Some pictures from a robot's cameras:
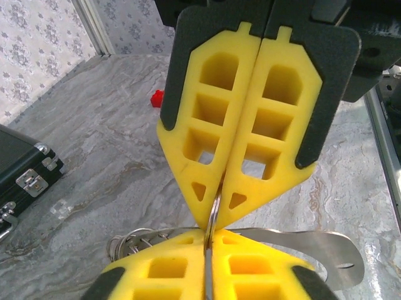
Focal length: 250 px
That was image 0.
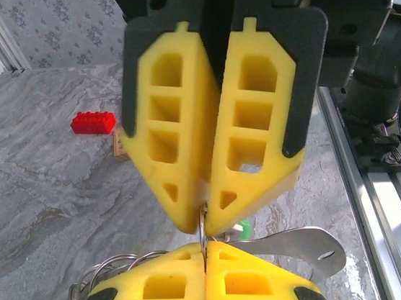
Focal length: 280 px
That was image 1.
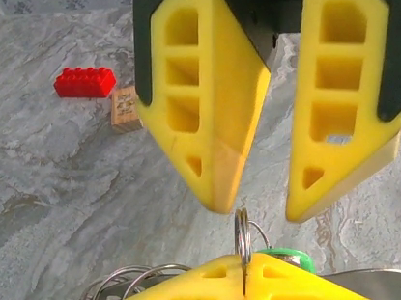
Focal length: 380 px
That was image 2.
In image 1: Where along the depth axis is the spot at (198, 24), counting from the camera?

85 millimeters

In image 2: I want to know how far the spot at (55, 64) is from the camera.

533 millimeters

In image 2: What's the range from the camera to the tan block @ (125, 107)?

411 millimeters

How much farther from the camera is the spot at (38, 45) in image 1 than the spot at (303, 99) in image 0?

654 millimeters

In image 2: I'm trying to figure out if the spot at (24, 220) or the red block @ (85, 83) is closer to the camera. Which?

the spot at (24, 220)

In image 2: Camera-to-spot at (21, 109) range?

471 millimeters

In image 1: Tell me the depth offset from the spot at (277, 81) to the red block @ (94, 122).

365 millimeters

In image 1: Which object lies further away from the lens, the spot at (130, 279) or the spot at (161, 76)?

the spot at (161, 76)

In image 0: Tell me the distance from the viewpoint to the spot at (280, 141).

73 millimeters

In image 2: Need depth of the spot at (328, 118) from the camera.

93 millimeters

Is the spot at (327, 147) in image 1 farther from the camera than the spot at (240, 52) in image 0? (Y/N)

Y

